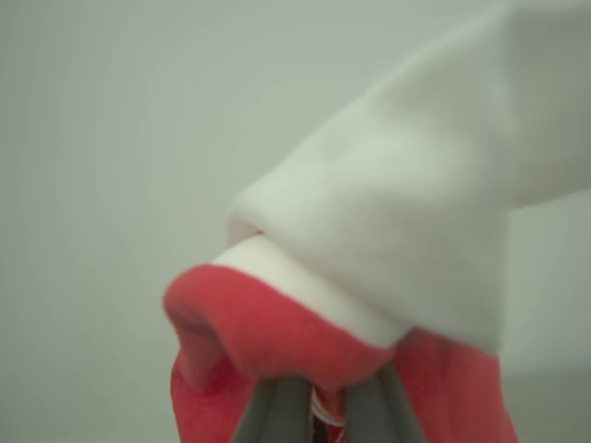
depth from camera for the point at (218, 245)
Looks like 26.5 inches.
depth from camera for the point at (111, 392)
Looks like 29.7 inches.
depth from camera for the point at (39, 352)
Looks like 29.8 inches.
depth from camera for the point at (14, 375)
Looks like 30.5 inches.
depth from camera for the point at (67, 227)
Looks like 27.8 inches.
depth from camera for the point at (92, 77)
Looks like 25.9 inches.
